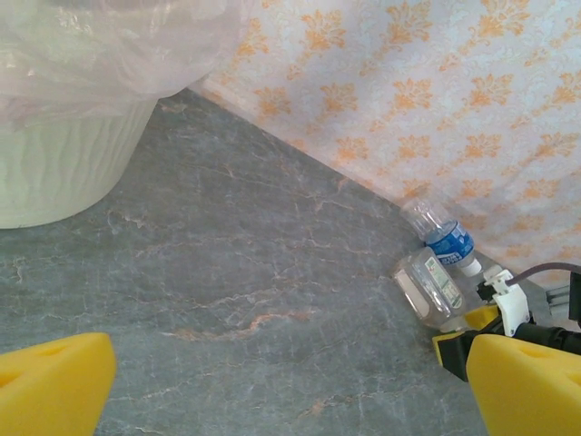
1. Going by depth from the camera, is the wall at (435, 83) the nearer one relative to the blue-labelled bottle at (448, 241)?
Yes.
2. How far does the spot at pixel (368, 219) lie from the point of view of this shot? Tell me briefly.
I'd say 56.4 centimeters.
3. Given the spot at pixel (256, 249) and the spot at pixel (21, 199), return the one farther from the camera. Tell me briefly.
That's the spot at pixel (256, 249).
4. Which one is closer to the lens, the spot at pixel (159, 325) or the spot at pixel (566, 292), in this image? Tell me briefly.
The nearer one is the spot at pixel (159, 325).
